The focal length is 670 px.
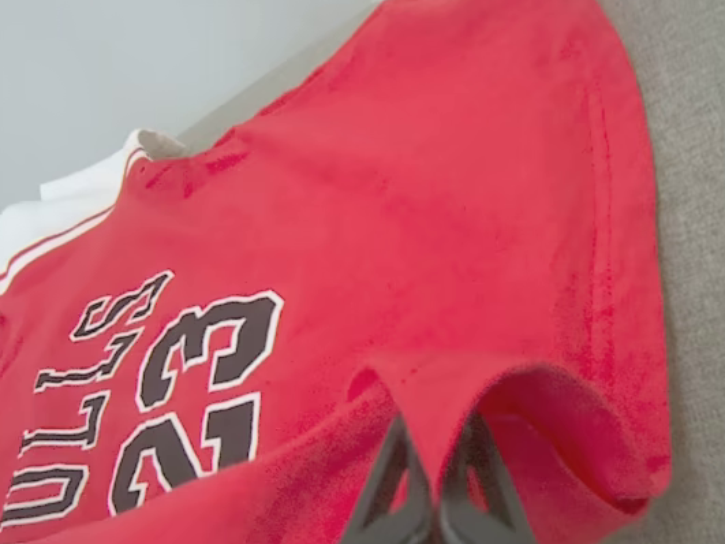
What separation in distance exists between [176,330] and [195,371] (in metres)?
0.029

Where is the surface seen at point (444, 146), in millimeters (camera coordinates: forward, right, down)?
(217, 26, -39)

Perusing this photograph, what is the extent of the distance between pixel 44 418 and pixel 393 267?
18.5 centimetres

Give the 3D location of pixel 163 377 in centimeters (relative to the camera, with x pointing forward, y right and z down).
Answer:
(25.2, -7.1, 3.8)

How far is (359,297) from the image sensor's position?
208mm

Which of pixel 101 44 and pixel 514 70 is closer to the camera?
pixel 514 70

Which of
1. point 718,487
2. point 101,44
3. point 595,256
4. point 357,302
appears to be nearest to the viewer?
point 718,487

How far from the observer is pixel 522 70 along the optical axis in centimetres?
21.5

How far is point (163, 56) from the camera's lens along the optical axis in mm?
602

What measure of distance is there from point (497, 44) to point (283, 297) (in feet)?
0.363

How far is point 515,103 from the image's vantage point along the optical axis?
20.8 centimetres

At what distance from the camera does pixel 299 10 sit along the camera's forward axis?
0.559 metres

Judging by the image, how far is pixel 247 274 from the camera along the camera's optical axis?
0.836ft

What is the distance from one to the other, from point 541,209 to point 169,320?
15.8 cm

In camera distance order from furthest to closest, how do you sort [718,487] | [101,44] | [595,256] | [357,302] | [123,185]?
1. [101,44]
2. [123,185]
3. [357,302]
4. [595,256]
5. [718,487]

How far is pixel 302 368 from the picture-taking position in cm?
20.5

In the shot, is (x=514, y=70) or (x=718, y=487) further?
(x=514, y=70)

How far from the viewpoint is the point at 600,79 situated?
19.7 centimetres

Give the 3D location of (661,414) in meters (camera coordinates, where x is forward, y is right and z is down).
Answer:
(0.139, 0.066, 0.031)

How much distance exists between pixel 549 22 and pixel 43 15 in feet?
1.609

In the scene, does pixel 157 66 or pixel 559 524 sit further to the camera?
pixel 157 66

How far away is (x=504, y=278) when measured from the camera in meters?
0.173

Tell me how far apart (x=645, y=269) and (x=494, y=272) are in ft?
0.126
